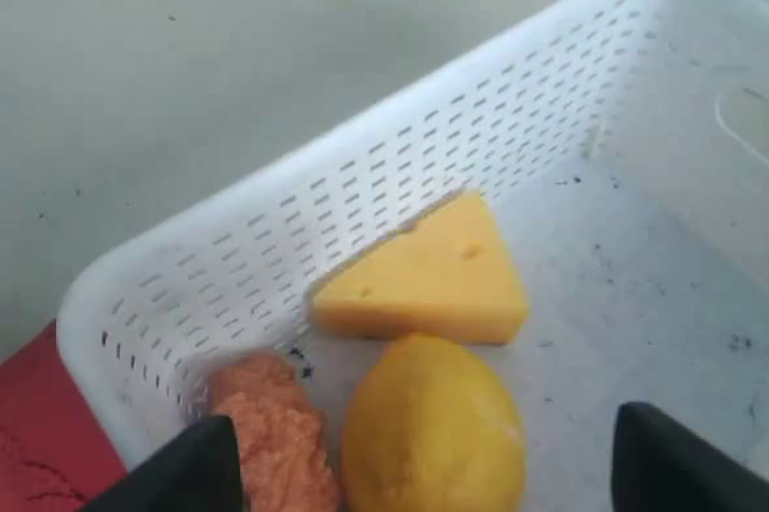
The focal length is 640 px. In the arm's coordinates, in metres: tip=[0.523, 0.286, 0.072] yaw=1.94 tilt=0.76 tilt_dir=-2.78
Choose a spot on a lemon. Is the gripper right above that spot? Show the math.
Lemon: pixel (434, 439)
Going straight down, the gripper lands at: (414, 483)
Gap right in the picture ≈ 0.004 m
Gap up in the picture ≈ 0.011 m
Picture right, in the arm's axes = (cos(yaw), sin(yaw)) = (cos(1.94), sin(1.94)) = (-0.361, 0.933)
Picture up, in the arm's axes = (-sin(yaw), cos(yaw)) = (-0.933, -0.361)
Move = gap right × picture right + gap up × picture up = 0.004 × (-0.361, 0.933) + 0.011 × (-0.933, -0.361) = (-0.012, 0.000) m
New position = tip + move = (0.523, 0.286) + (-0.012, 0.000) = (0.511, 0.286) m
Length of the move = √((-0.012)² + 0.000²) = 0.012 m
Lined up (within 0.02 m)? 0.012 < 0.02, so yes
